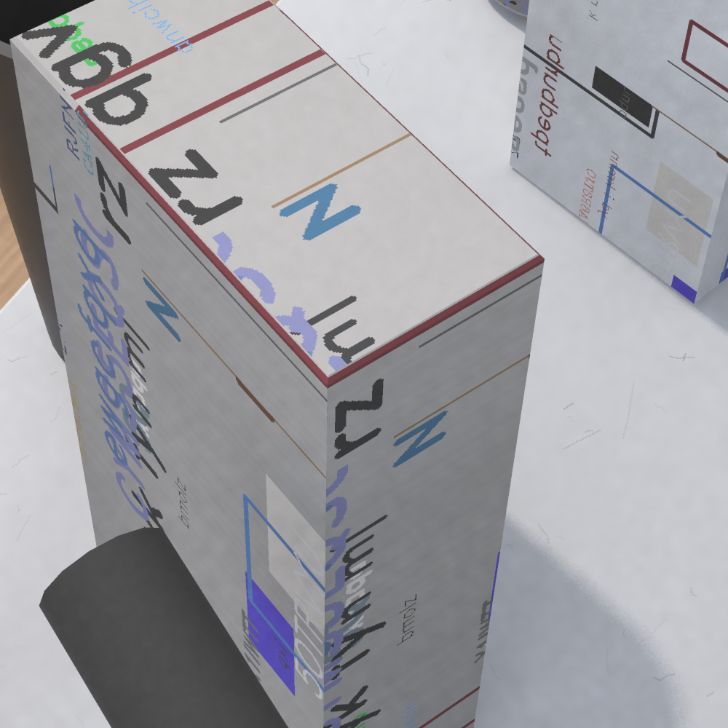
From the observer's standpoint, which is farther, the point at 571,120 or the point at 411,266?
the point at 571,120

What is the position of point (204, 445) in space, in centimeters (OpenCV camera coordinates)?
(-2.7, 1.4, 31.0)

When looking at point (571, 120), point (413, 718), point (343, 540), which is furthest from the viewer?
point (571, 120)

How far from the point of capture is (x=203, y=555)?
343 millimetres

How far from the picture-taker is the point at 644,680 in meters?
0.399

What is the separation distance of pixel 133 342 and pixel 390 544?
57mm

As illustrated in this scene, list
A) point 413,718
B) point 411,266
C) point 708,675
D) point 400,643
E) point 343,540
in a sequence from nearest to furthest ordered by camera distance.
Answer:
1. point 411,266
2. point 343,540
3. point 400,643
4. point 413,718
5. point 708,675

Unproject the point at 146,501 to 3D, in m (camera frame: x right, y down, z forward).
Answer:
(-0.042, 0.027, 0.358)

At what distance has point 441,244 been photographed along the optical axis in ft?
0.877

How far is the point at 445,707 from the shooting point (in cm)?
36.6

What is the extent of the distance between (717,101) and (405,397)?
0.176m

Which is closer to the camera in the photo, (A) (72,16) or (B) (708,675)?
(A) (72,16)

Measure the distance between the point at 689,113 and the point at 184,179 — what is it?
18.4 cm

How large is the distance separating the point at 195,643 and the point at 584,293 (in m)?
0.223

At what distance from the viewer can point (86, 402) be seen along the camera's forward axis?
360 mm

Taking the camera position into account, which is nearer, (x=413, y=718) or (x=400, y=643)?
(x=400, y=643)

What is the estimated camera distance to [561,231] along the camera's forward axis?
479mm

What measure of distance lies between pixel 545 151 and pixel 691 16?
7.7 cm

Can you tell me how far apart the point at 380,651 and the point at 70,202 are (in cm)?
9.5

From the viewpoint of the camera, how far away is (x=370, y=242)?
0.876 ft

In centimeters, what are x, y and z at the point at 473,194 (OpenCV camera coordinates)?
(1.6, -2.5, 27.3)

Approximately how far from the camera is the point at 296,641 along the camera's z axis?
32.1 centimetres

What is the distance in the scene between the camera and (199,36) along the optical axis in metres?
0.293
